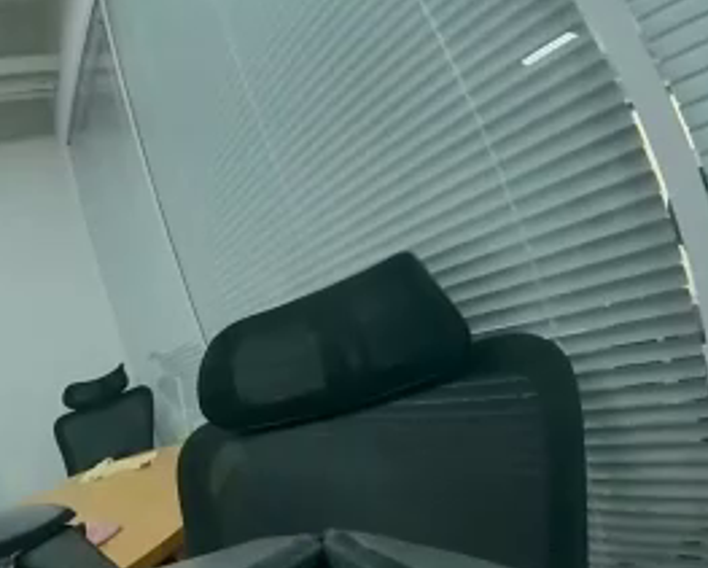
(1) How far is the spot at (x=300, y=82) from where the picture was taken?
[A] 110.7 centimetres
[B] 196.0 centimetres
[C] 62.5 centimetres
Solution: [C] 62.5 centimetres
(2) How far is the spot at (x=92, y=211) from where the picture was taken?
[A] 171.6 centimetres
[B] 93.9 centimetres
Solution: [A] 171.6 centimetres
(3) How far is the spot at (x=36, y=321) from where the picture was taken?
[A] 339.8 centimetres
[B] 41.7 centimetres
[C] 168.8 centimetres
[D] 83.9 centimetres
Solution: [C] 168.8 centimetres
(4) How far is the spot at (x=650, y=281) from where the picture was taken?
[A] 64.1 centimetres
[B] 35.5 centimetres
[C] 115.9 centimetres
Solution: [B] 35.5 centimetres
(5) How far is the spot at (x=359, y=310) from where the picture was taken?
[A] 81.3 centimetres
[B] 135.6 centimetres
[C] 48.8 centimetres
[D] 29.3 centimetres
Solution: [C] 48.8 centimetres
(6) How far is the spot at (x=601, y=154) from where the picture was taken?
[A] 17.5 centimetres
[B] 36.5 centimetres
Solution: [B] 36.5 centimetres
